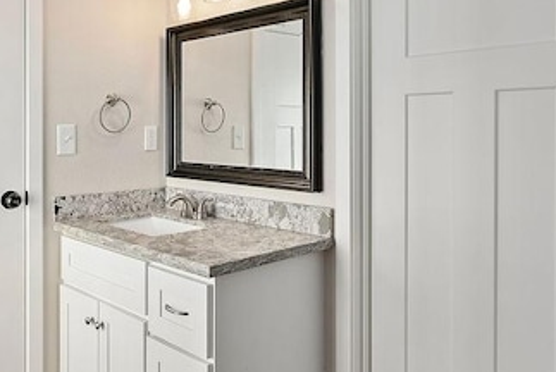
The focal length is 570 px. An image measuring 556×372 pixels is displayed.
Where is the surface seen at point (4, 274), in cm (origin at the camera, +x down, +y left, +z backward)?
(39, 119, -240)

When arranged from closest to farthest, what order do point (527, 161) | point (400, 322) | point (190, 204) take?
point (527, 161) < point (400, 322) < point (190, 204)

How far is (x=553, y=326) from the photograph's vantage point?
5.78ft

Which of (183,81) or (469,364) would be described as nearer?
(469,364)

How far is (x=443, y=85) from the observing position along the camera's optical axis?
75.9 inches

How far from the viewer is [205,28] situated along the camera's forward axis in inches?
100

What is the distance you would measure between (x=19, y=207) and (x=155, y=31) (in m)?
1.09

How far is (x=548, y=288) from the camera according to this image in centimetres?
177

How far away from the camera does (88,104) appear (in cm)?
260

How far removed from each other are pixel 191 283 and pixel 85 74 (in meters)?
1.27

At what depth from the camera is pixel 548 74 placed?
169 cm

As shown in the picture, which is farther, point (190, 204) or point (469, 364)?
point (190, 204)

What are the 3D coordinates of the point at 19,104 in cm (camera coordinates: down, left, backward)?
(-36, 114, -238)

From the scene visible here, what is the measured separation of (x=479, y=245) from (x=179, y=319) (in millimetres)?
978

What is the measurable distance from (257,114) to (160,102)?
70 cm

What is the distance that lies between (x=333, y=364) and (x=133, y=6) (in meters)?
1.85

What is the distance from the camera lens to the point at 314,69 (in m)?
2.16

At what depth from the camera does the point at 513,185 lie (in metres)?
1.81

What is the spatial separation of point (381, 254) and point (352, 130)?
0.46m

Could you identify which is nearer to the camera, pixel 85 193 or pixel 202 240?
pixel 202 240

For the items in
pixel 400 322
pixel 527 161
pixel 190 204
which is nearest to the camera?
pixel 527 161

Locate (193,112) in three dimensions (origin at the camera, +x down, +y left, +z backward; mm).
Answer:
(-351, 408, -2689)

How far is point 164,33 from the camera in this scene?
2.82 metres
